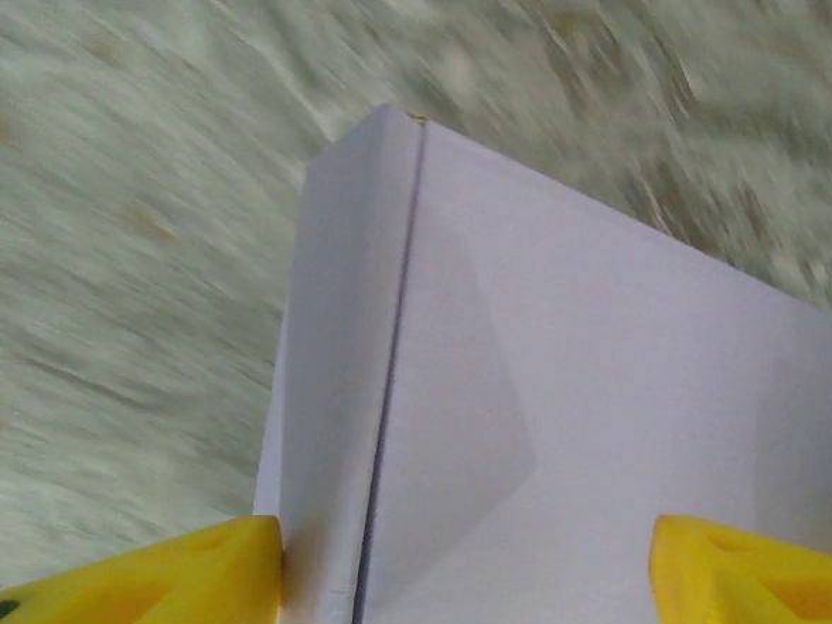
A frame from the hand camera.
(1) Figure out the three-component gripper-frame offset to the box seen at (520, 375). [cm] Tell me briefly.
Solution: 1.0 cm to the right, 1.9 cm up and 2.5 cm forward.
